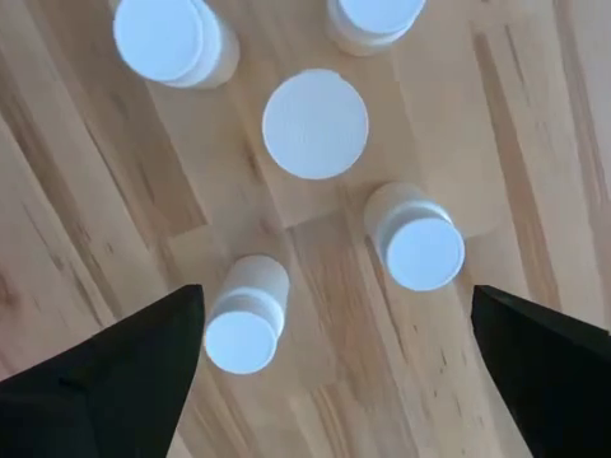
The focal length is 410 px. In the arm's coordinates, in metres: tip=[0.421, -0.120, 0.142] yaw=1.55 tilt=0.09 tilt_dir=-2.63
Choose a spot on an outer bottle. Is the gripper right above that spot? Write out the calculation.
Outer bottle: at (241, 327)
Where the gripper would land: (332, 194)
Gap right in the picture ≈ -0.043 m
Gap up in the picture ≈ -0.052 m
Picture right, in the arm's axes = (cos(yaw), sin(yaw)) = (cos(1.55), sin(1.55)) = (0.021, 1.000)
Picture up, in the arm's axes = (-sin(yaw), cos(yaw)) = (-1.000, 0.021)
Move = gap right * picture right + gap up * picture up = -0.043 * (0.021, 1.000) + (-0.052) * (-1.000, 0.021) = (0.051, -0.044) m
Target = tip + move = (0.421, -0.120) + (0.051, -0.044) = (0.472, -0.164) m
Length of the move = sqrt(0.051^2 + (-0.044)^2) = 0.067 m
Lined up (within 0.02 m)? 0.067 >= 0.02, so no
